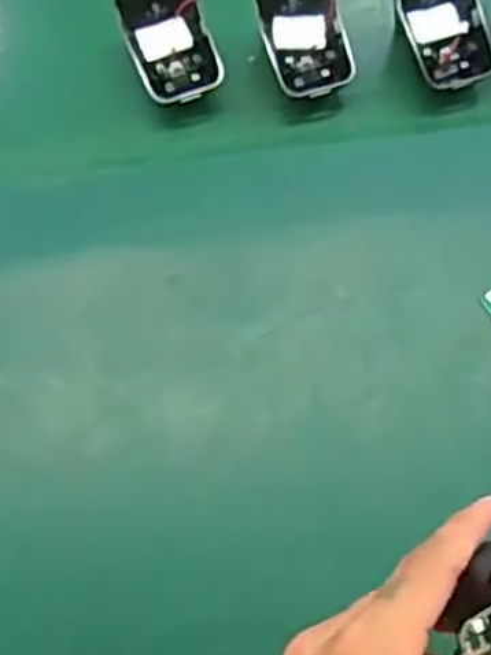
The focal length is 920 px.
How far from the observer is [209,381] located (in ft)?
1.48

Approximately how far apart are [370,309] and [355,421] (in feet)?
0.20

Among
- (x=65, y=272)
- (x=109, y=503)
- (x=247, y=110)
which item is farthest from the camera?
(x=247, y=110)

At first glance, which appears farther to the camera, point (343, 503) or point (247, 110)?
point (247, 110)

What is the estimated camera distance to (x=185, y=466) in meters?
0.44

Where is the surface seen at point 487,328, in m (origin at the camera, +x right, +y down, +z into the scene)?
(0.123, 0.001, 0.462)

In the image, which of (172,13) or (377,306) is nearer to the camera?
(377,306)

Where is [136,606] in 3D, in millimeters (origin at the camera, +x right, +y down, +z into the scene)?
(-49, 126, 415)

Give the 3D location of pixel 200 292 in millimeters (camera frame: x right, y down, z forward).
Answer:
(-22, -18, 470)

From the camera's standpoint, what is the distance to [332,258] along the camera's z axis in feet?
1.56

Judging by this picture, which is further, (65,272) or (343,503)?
(65,272)

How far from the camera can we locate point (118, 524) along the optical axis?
16.73 inches

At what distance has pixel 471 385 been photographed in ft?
1.49

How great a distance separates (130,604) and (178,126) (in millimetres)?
266

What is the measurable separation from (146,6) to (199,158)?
0.09 metres

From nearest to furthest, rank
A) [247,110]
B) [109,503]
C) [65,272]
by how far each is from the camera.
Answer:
[109,503]
[65,272]
[247,110]

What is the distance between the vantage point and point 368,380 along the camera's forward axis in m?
0.45

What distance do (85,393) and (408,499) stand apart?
0.16 metres

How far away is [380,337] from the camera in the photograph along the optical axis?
1.517ft

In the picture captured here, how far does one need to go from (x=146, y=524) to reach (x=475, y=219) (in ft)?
0.76

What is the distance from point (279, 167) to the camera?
0.51 metres

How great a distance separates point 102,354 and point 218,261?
0.08 meters

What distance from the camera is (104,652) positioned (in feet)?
1.32
